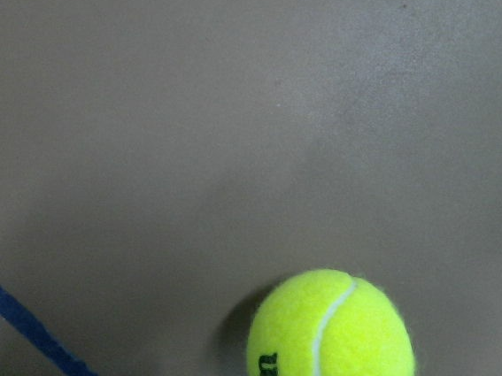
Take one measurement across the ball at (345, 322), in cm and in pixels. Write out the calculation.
True size: about 5.7 cm
Endpoints: (252, 322), (403, 322)
Size in the image = 403 - 252 = 151 px
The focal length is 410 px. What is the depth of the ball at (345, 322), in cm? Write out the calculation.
Distance from the camera = focal length * true size / size in the image = 410 * 5.7 / 151 = 15.5 cm
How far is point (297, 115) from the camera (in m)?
0.199
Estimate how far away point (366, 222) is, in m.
0.202
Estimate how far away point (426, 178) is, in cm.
20.6
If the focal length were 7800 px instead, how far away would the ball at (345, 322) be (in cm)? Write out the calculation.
Distance from the camera = focal length * true size / size in the image = 7800 * 5.7 / 151 = 294.4 cm
